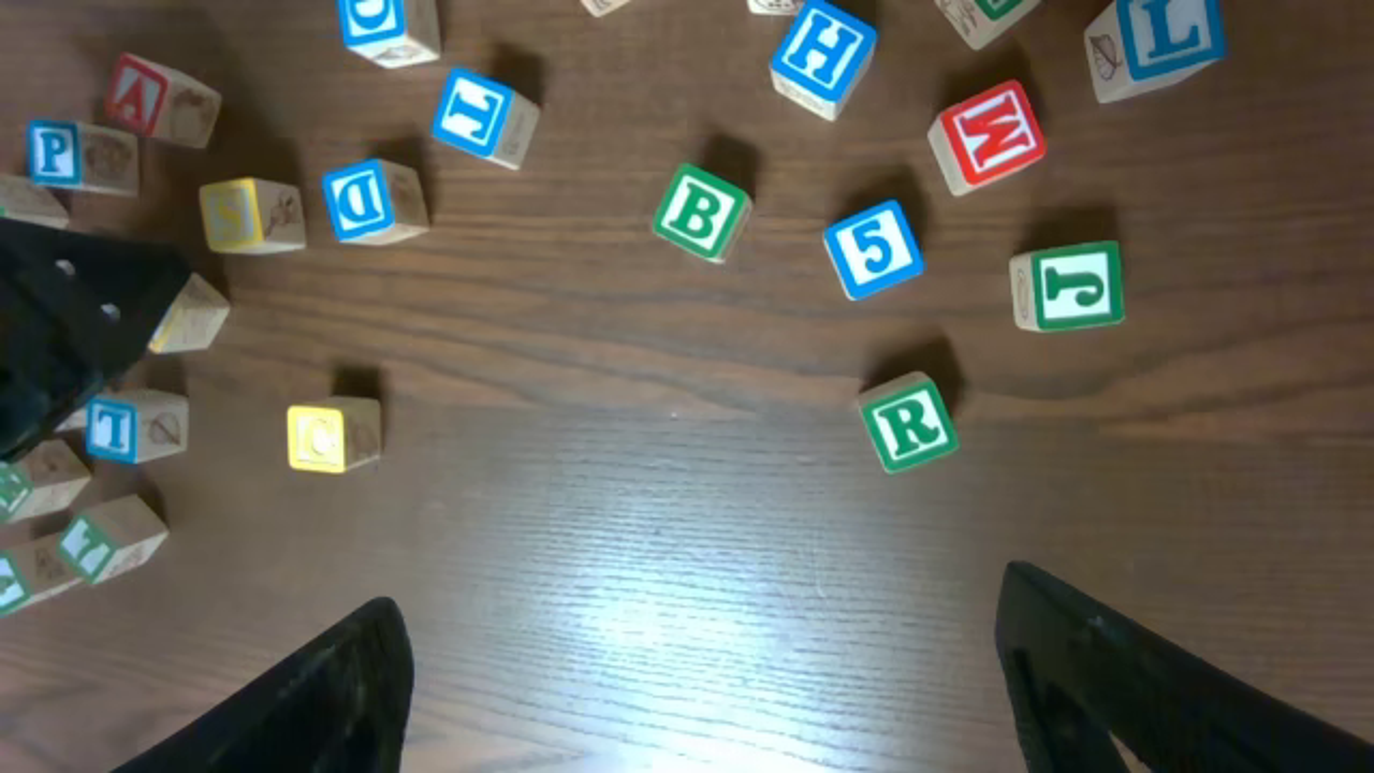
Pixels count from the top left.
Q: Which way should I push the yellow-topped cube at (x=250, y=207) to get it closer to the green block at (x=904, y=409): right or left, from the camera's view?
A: right
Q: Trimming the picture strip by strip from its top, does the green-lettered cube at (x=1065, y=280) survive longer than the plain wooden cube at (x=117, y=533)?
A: no
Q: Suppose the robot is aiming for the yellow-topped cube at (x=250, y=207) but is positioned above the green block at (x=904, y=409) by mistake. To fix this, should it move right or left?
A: left
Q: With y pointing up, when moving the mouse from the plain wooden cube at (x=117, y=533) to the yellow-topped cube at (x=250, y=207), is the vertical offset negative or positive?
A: positive
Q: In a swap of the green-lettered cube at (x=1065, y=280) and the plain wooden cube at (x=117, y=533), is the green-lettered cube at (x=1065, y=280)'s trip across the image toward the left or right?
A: left
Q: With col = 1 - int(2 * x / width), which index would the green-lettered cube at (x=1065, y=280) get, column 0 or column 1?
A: column 0
